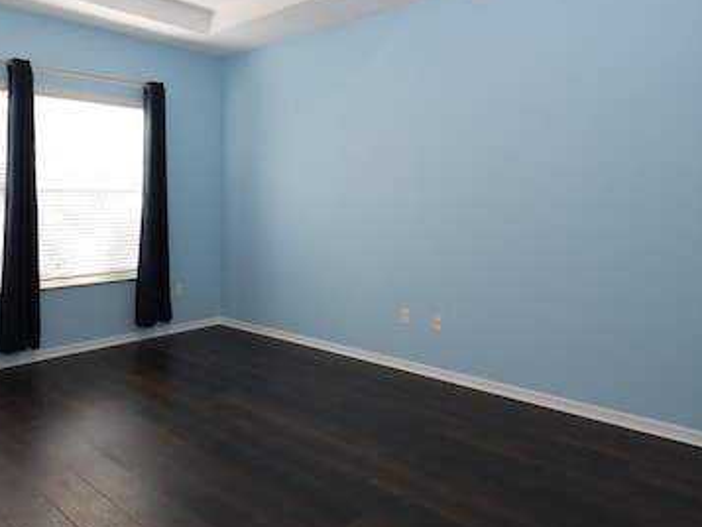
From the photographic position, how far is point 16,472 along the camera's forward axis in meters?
2.68

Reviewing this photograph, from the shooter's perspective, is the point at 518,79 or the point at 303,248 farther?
the point at 303,248

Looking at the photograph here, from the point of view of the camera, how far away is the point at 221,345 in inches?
196

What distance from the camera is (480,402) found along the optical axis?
148 inches

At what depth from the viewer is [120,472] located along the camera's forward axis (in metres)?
2.72

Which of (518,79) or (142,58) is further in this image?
(142,58)

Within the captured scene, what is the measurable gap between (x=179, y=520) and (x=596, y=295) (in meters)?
2.59

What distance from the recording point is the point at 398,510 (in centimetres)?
248

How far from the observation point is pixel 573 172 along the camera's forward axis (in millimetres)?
3444

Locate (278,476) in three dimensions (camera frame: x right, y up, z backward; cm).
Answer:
(-36, -100, -273)

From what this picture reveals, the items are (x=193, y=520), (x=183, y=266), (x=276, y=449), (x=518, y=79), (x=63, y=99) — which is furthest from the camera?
(x=183, y=266)

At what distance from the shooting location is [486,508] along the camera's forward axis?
99.0 inches

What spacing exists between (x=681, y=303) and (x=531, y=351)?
0.92 meters

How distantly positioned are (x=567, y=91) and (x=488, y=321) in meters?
1.59

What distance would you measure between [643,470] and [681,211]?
136 centimetres

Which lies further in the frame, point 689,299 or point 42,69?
point 42,69

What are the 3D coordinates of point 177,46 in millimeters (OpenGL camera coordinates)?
(-1704, 2132, -5054)

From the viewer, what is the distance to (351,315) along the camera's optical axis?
4.73m

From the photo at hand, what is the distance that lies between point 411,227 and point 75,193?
2880 millimetres

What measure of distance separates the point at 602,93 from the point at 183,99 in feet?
12.4

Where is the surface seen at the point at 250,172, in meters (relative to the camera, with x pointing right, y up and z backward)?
(-1.03, 0.94, -5.43)

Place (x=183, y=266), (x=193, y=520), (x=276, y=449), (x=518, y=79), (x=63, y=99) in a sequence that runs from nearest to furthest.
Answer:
(x=193, y=520) < (x=276, y=449) < (x=518, y=79) < (x=63, y=99) < (x=183, y=266)

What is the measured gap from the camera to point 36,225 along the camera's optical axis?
416cm
